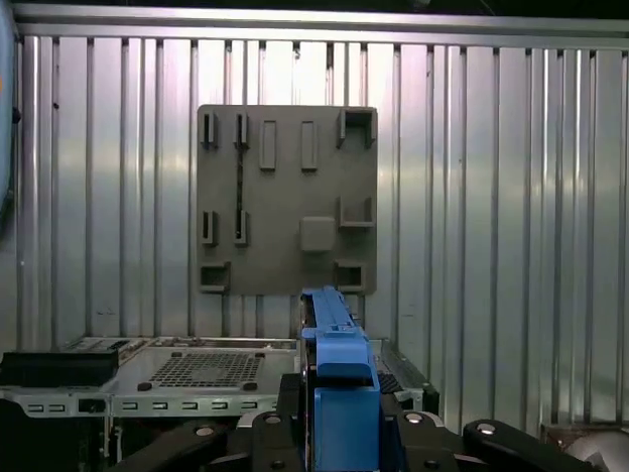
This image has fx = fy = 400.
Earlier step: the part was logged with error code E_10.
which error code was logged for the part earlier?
E_10

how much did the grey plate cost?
Can't tell from a photo.

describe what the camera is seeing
A dark gripper with a blue part between its fingers is over a ribbed metal surface, with a grey plate with raised brackets ahead and an open metal chassis with a perforated panel at lower left.

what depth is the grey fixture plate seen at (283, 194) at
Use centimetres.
52.3 centimetres.

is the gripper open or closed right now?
It looks closed on the blue part between its fingers.

